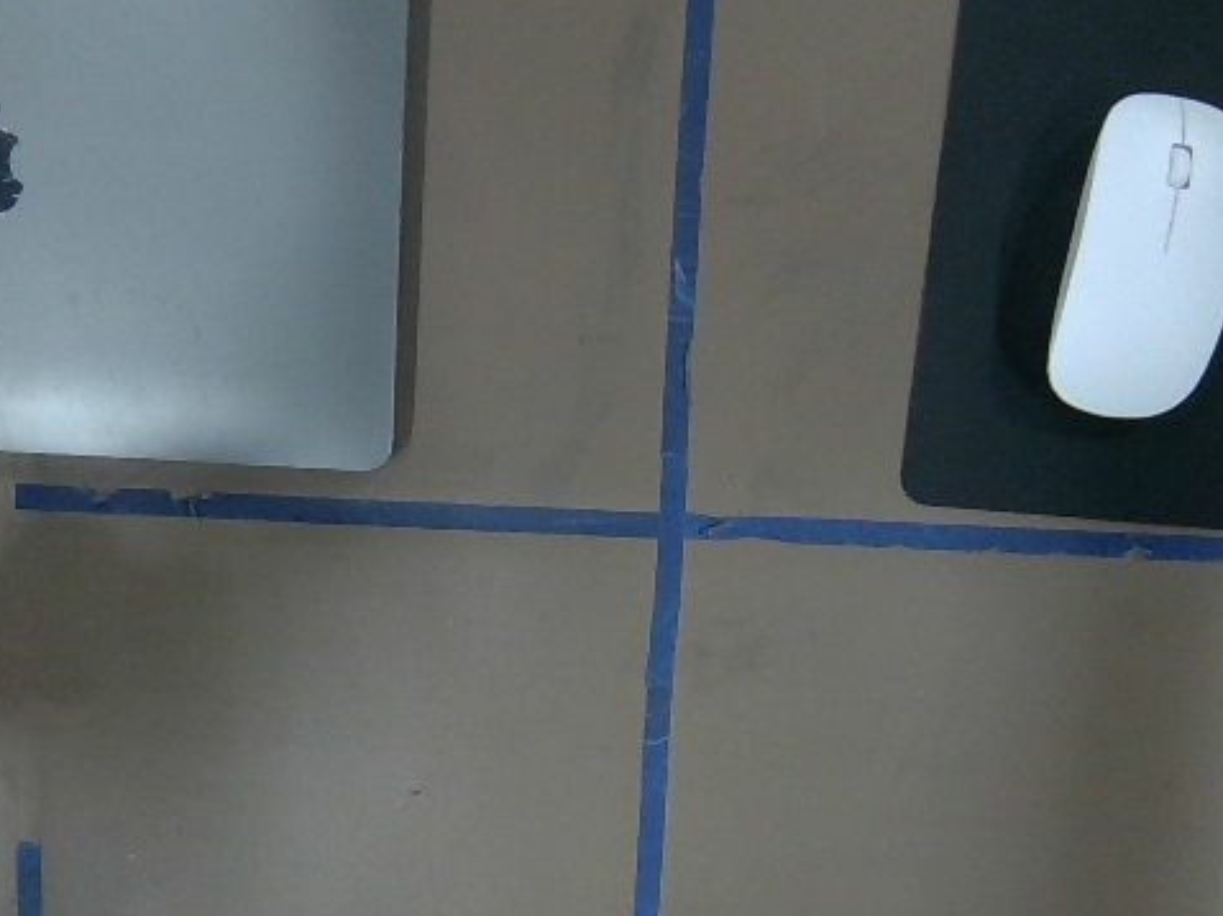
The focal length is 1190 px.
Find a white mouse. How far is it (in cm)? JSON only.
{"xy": [1157, 244], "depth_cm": 41.1}
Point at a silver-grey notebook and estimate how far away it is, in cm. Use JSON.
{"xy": [37, 213], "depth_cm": 43.1}
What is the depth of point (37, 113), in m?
0.426
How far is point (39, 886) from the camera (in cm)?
47.8
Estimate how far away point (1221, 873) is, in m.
0.471
